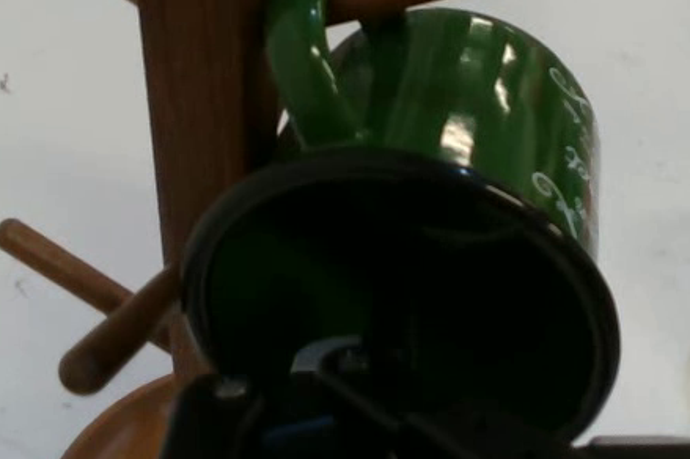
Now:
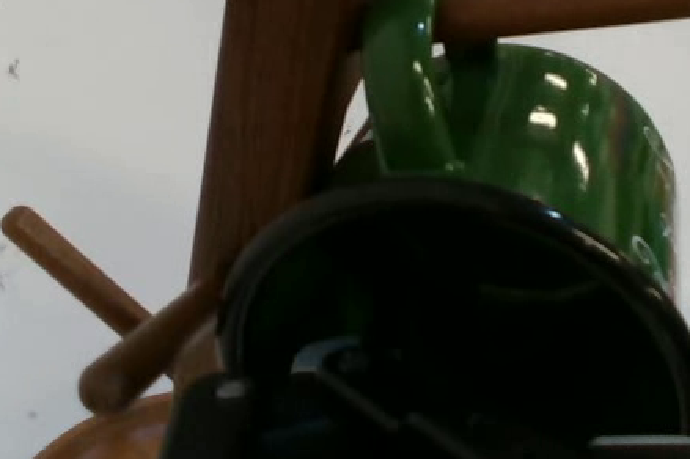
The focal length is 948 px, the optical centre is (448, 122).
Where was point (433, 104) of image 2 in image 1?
[334, 82]
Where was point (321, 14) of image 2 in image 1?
[223, 16]
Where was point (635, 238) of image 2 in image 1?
[536, 174]
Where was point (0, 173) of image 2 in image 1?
[6, 185]
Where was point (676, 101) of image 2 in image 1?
[650, 19]
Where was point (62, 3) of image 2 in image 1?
[40, 13]
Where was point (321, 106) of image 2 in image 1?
[242, 96]
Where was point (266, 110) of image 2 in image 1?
[194, 107]
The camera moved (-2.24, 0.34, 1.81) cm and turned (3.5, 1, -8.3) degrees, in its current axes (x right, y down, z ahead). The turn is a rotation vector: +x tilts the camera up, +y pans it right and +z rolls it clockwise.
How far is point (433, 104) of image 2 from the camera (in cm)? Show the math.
Match in image 1: (334, 82)
Lens distortion: small
Without the rotation = (334, 82) rotated by (-3.5, -1, 8.3) degrees = (320, 122)
Shift in x = 320 - 433 = -113 px
Pixels from centre = 320 - 448 = -128 px
Depth = (focal length * move right - pixels from centre * move ahead) / shift = (948 * (-2.24) - (-128) * 1.81) / (-113) = (-2123.52 - (-231.68)) / (-113) = -1891.84 / (-113) = 16.7 cm
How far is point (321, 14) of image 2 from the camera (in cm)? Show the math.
Match in image 1: (223, 16)
Lens distortion: small
Without the rotation = (223, 16) rotated by (-3.5, -1, 8.3) degrees = (220, 41)
Shift in x = 220 - 321 = -101 px
Pixels from centre = 220 - 448 = -228 px
Depth = (focal length * move right - pixels from centre * move ahead) / shift = (948 * (-2.24) - (-228) * 1.81) / (-101) = (-2123.52 - (-412.68)) / (-101) = -1710.84 / (-101) = 16.9 cm
